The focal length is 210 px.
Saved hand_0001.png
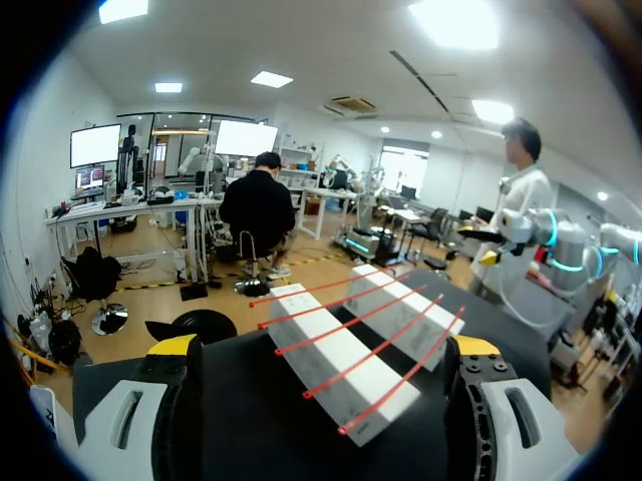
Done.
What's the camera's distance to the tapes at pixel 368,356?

0.24 m

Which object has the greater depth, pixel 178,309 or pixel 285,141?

Pixel 285,141

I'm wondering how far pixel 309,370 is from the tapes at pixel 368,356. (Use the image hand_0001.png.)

0.09 m

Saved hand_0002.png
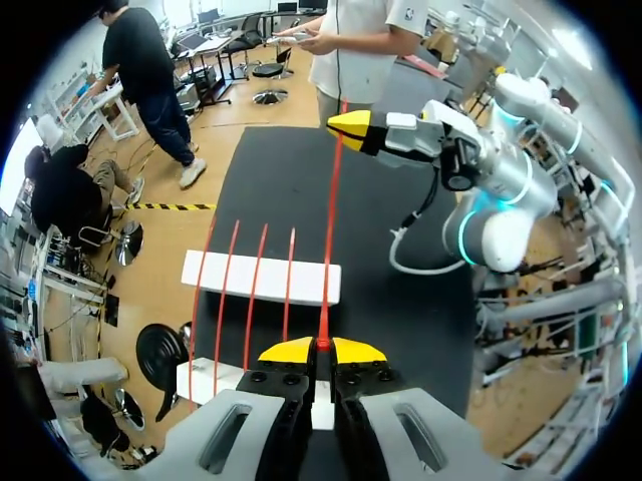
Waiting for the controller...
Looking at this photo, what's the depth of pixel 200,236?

1.25 m

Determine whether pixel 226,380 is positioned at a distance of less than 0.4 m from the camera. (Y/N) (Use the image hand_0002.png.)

Y

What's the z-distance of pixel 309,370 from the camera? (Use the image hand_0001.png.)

0.27 m

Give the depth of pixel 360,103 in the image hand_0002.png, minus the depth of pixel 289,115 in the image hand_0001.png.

-3.48 m

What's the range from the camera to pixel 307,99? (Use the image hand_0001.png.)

3.62 m

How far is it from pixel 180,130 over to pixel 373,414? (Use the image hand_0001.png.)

6.10 m

